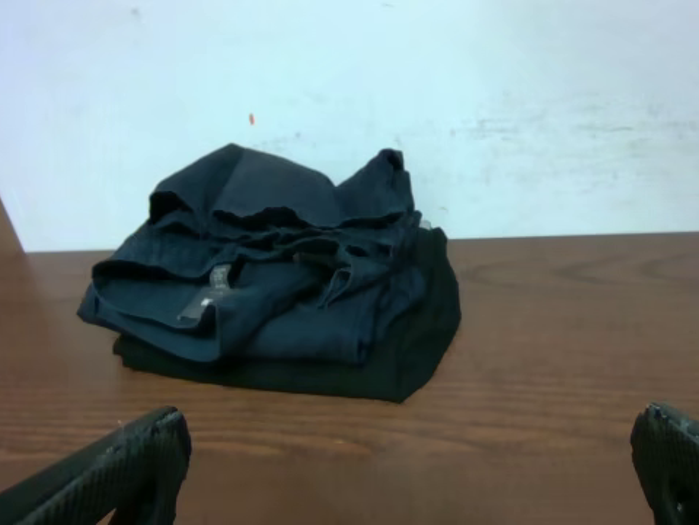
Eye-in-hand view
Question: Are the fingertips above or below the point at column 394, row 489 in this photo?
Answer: above

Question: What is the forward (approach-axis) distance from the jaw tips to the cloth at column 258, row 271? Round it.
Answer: 0.27 m

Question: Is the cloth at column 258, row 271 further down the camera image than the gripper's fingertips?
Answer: no

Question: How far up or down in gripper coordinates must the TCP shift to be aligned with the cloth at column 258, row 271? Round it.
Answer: down 0.10 m

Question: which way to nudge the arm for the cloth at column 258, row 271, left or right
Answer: left

